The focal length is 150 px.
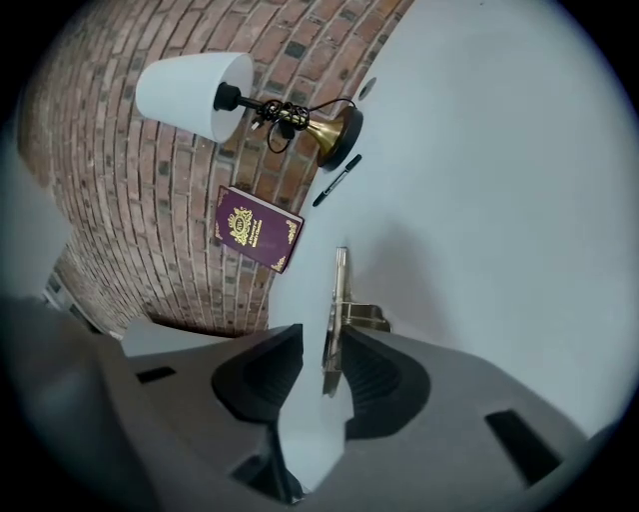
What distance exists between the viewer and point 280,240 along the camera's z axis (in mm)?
339

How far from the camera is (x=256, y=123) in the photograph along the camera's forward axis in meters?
0.197

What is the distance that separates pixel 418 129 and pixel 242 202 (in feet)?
1.131

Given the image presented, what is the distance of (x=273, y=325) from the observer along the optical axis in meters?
0.447

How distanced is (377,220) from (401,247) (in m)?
0.040

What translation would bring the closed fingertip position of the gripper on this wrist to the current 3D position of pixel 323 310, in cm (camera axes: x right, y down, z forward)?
(1.0, 2.1, 8.2)

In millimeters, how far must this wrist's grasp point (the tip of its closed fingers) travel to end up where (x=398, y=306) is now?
64

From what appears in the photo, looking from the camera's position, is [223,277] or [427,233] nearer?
[427,233]

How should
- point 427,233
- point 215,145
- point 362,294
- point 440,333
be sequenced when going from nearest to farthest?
1. point 440,333
2. point 427,233
3. point 362,294
4. point 215,145

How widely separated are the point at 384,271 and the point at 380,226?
42mm

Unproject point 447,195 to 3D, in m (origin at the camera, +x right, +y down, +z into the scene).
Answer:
(0.080, -0.037, 0.076)

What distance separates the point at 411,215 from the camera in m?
0.101

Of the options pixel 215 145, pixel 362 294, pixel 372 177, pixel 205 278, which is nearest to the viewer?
pixel 362 294

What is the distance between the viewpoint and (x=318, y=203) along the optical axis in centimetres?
28.6

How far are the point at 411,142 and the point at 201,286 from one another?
75.7 cm

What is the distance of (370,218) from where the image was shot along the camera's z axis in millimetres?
145

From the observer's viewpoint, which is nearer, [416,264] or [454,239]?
[454,239]

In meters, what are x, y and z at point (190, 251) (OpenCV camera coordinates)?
(-0.450, -0.005, 0.421)

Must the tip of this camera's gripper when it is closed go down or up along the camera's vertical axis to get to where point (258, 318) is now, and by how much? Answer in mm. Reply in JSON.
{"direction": "down", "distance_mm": 300}

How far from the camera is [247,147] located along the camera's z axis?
296 mm

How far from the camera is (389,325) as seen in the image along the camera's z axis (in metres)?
0.108

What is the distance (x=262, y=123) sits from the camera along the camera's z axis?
0.202 meters

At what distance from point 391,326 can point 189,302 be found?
849mm

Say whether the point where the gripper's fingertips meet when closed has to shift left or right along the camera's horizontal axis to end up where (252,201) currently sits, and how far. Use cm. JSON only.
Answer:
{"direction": "left", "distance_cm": 14.8}

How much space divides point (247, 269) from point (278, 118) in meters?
0.479

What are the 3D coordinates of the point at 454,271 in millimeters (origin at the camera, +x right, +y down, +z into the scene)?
(73, 10, 67)
